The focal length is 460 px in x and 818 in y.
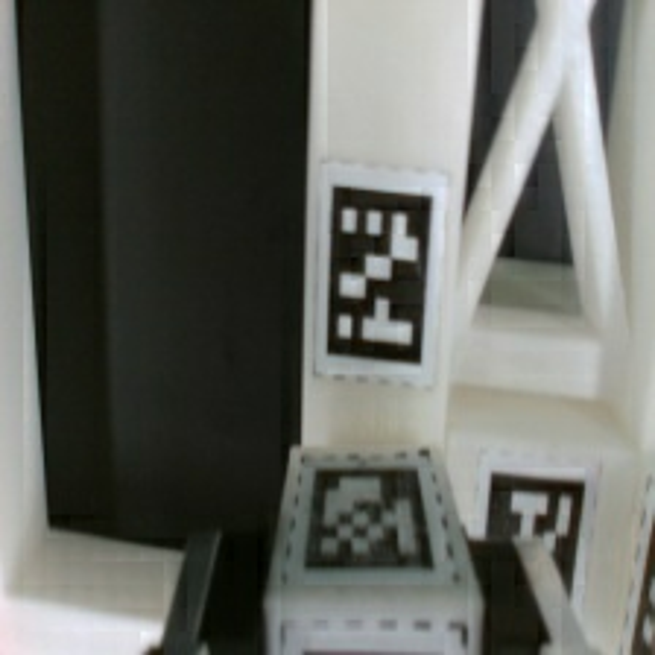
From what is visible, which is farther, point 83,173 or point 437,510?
point 83,173

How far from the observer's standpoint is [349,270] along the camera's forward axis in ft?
0.32

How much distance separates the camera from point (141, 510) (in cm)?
22.1

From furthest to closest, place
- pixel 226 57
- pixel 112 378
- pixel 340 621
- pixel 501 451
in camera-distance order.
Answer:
pixel 112 378 → pixel 226 57 → pixel 501 451 → pixel 340 621

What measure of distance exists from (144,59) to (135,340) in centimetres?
6.8

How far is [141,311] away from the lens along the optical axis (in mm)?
204

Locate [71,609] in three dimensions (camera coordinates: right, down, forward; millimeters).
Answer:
(-117, 73, 208)

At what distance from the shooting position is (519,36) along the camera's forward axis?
17.9cm

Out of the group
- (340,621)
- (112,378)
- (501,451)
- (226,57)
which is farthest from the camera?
(112,378)

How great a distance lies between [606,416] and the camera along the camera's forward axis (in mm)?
104

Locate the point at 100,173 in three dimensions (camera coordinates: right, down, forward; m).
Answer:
(-0.097, -0.035, 0.195)

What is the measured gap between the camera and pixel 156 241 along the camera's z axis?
19.8 centimetres

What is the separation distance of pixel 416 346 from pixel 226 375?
0.13 meters

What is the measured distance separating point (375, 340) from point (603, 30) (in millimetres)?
137

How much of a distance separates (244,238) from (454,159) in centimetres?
12.1

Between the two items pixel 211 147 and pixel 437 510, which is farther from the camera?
pixel 211 147

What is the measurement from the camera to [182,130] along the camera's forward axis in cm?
19.0

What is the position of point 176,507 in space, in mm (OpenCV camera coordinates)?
(-74, 49, 219)

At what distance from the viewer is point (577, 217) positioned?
10.7 centimetres

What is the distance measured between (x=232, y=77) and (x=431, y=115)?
11.6cm

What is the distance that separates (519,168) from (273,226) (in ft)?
0.38

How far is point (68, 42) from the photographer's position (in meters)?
0.19

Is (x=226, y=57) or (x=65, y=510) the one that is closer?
(x=226, y=57)
